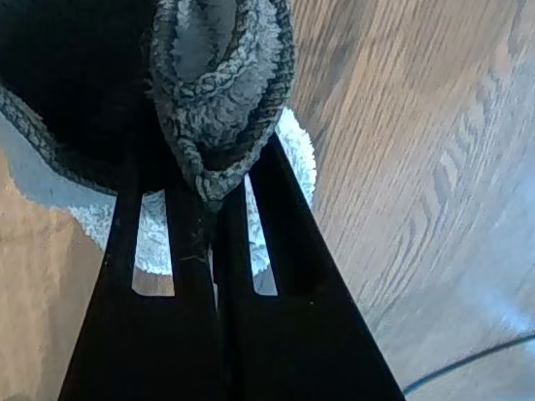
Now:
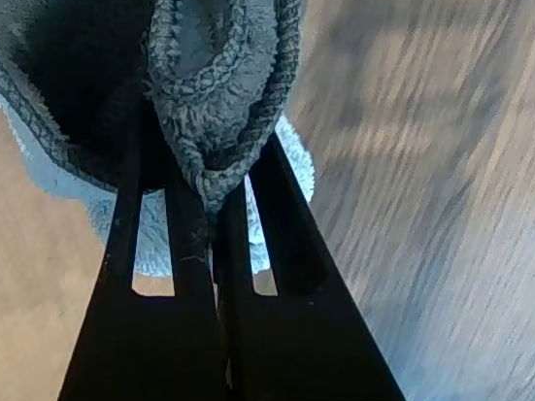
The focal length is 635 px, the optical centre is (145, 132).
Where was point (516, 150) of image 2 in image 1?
[366, 94]
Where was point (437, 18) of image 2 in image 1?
out of view
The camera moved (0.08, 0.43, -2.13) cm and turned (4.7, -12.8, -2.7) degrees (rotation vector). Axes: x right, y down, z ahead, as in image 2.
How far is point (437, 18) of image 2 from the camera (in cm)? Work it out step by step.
Same point in image 1: out of view, so can't triangulate
Estimated depth: about 31.2 cm
